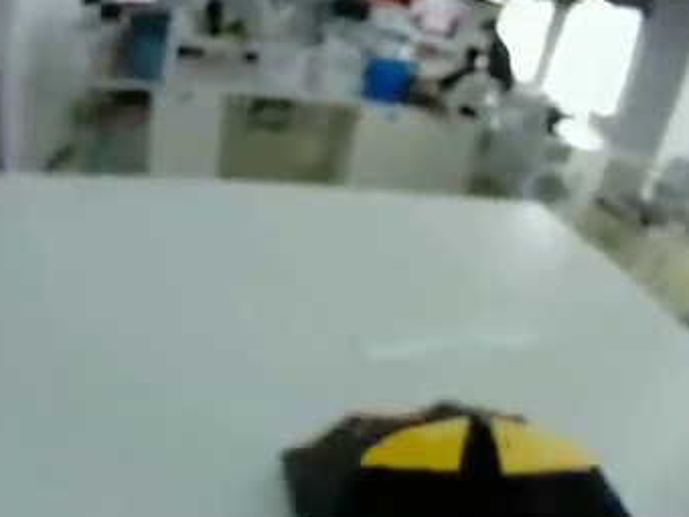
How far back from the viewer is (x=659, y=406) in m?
0.525

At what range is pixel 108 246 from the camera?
2.349ft

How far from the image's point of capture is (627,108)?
147.46 inches

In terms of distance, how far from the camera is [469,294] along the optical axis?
768mm

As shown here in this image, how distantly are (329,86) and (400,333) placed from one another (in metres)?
2.030

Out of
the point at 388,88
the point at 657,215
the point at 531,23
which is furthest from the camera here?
the point at 531,23

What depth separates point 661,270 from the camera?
276.1 centimetres

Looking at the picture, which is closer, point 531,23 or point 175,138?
point 175,138

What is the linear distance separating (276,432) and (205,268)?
13.63 inches

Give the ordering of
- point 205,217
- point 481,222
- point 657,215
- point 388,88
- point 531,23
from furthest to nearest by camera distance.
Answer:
point 531,23 → point 657,215 → point 388,88 → point 481,222 → point 205,217

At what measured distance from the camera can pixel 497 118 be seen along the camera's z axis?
2465 mm

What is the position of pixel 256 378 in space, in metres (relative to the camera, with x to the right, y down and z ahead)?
(-0.119, 0.149, 0.532)

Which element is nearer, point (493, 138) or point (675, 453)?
point (675, 453)

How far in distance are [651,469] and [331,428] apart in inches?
16.76

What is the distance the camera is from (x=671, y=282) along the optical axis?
8.474 ft

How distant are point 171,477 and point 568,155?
286.6cm

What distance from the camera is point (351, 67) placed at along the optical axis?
2.324 metres

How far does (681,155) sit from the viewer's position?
11.045 feet

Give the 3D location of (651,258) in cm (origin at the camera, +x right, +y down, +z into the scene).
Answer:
(251.5, 1.7, 292.7)

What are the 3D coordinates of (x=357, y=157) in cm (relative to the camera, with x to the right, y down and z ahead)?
(6.3, -57.7, 244.5)

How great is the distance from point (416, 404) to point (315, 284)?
0.927 feet

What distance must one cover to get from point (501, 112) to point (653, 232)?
6.585 ft

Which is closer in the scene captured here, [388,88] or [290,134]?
[388,88]
